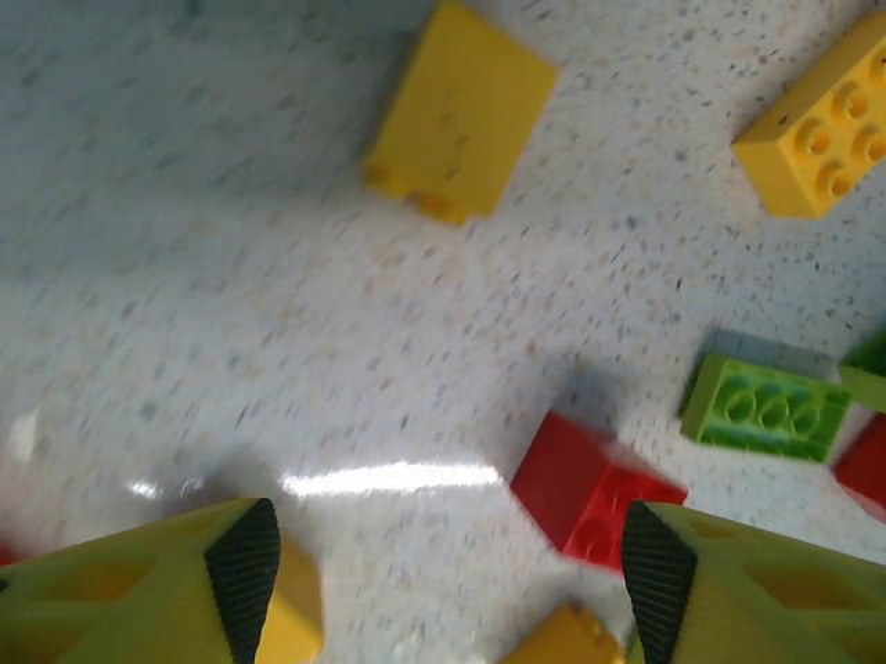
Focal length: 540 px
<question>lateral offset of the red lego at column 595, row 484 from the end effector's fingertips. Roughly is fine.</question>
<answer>0.04 m right.</answer>
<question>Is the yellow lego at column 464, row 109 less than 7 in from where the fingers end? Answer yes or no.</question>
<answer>Yes.</answer>
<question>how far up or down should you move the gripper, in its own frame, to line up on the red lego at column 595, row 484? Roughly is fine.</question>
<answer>0.03 m down.</answer>
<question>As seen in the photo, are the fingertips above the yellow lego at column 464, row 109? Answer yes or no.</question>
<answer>No.</answer>
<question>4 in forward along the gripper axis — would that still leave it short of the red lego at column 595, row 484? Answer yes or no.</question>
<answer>No.</answer>
